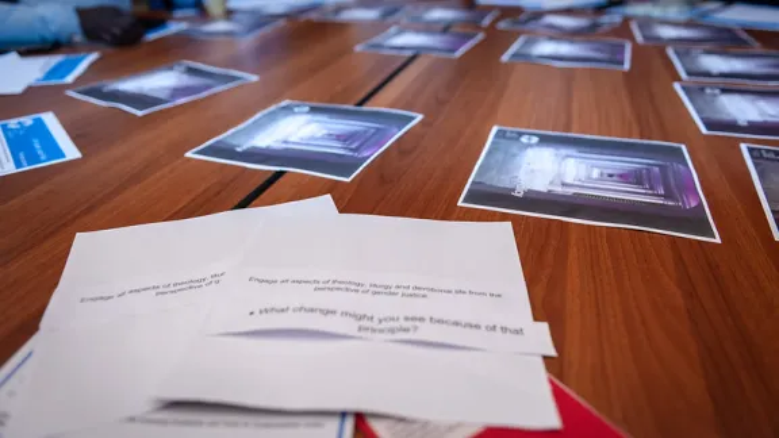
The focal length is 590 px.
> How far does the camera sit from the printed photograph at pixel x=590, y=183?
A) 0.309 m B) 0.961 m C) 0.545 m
C)
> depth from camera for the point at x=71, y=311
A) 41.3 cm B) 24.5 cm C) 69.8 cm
A)
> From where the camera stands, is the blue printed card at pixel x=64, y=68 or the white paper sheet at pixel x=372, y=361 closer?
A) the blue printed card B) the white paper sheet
B)
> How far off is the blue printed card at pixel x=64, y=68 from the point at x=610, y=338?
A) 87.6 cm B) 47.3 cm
A)
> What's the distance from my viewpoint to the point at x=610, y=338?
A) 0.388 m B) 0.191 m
A)
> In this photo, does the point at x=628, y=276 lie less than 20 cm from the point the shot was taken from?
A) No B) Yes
A)
